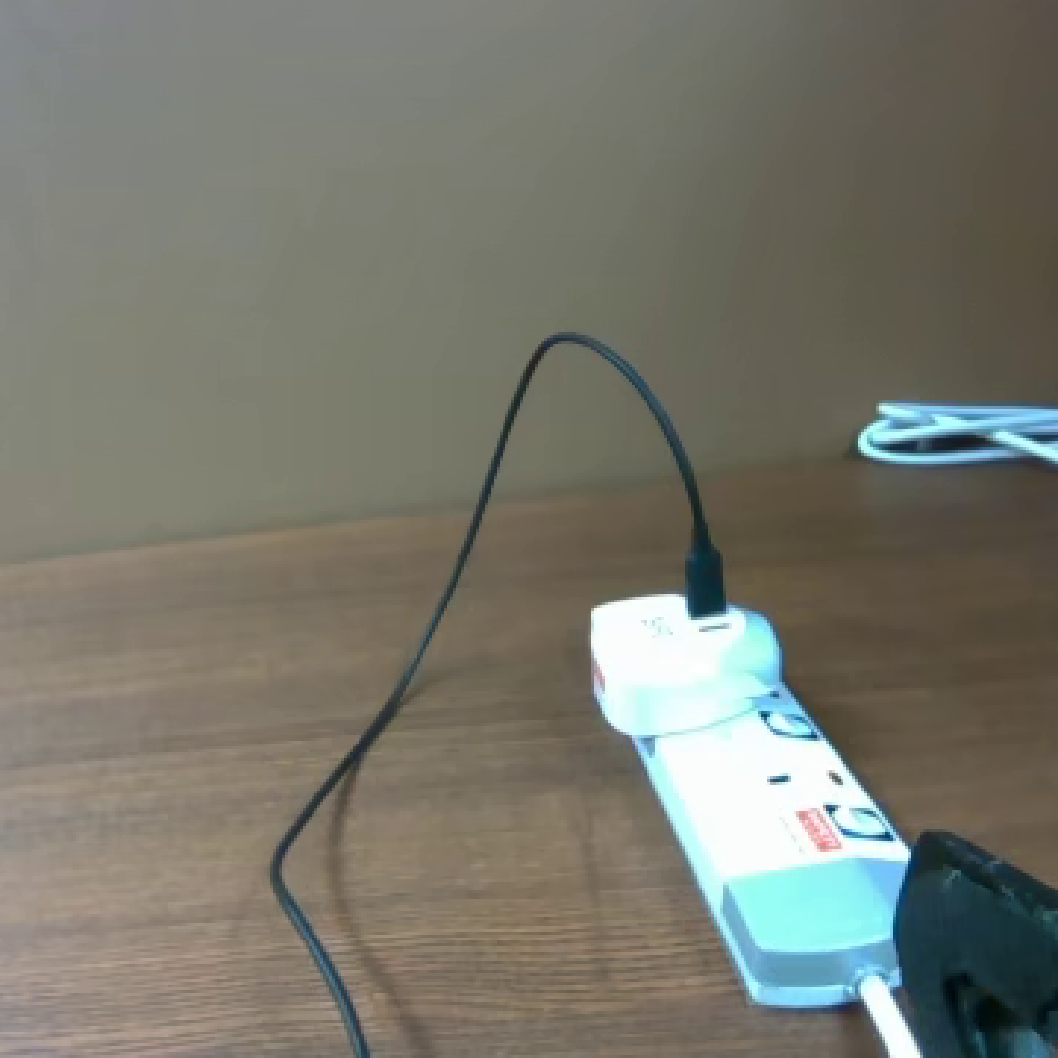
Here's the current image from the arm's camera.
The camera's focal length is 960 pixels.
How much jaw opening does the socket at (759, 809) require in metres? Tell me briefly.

0.067 metres wide.

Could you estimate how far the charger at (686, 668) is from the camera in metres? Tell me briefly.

0.353 metres from the camera.

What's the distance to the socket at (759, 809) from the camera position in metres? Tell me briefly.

Estimated at 0.321 metres.

